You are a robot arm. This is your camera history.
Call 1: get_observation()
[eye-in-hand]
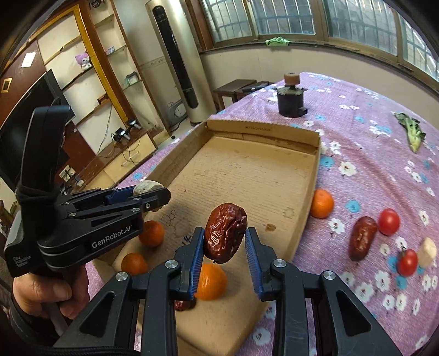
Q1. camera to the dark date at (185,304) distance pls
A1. 12.9 centimeters

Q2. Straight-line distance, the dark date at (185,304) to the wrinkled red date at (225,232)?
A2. 8.9 centimeters

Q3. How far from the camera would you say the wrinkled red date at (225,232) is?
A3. 11.0 centimeters

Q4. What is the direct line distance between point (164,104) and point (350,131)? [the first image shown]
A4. 209.2 centimeters

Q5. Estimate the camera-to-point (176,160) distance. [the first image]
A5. 26.5 centimeters

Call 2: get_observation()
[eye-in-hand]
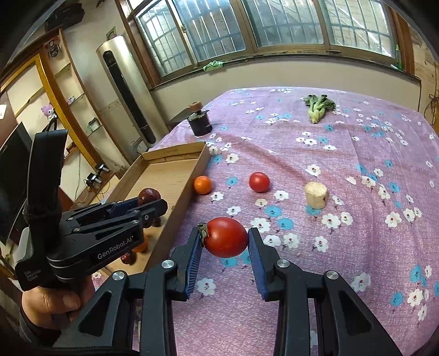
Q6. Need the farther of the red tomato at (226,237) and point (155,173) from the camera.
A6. point (155,173)

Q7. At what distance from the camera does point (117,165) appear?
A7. 188.5 centimeters

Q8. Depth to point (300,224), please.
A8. 19.9 centimeters

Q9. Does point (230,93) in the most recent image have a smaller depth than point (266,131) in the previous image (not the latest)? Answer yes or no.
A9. no

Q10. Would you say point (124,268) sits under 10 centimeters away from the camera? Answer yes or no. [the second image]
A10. no

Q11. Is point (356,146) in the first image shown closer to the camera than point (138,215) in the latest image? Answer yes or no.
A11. no

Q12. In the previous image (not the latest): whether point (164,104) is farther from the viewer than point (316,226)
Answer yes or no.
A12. yes

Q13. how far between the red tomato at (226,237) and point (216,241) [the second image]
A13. 0.7 centimeters

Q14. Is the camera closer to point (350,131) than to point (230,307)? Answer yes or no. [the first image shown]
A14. no

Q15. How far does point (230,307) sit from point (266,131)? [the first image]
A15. 24.1 centimeters

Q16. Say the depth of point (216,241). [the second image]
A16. 10.9 centimeters

